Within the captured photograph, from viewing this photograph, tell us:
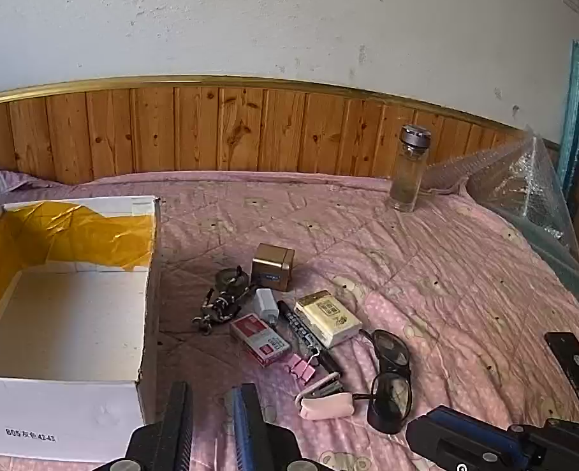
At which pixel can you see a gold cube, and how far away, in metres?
(274, 267), 0.528 metres

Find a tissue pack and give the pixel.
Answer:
(330, 316)

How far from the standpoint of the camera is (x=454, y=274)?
65.8 cm

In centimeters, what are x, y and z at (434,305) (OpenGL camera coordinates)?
(22.6, -9.9, -56.9)

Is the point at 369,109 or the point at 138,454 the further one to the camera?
the point at 369,109

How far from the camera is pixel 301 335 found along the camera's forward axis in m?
0.462

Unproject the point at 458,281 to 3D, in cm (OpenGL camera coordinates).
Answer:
(29.9, -6.9, -64.0)

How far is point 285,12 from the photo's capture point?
28.24 inches

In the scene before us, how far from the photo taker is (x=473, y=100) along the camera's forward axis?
0.907 m

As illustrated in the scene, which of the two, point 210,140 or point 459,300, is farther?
point 210,140

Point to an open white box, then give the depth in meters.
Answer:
(21,409), 0.226 meters

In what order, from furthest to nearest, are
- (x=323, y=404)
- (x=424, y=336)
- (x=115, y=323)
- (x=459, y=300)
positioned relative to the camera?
(x=459, y=300)
(x=424, y=336)
(x=115, y=323)
(x=323, y=404)

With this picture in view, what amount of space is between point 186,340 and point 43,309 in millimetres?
201

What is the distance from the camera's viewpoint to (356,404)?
15.49 inches

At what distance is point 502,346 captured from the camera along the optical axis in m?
0.511

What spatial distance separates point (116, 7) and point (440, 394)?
0.838 metres

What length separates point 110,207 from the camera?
47.6 cm

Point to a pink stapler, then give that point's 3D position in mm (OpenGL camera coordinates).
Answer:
(327, 406), at (43, -167, -366)

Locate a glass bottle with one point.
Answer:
(410, 170)

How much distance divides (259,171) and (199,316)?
0.473 meters

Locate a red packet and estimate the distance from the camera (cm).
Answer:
(258, 339), 43.7 cm

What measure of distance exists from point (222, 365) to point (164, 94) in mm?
571

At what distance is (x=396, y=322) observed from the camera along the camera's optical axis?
514mm
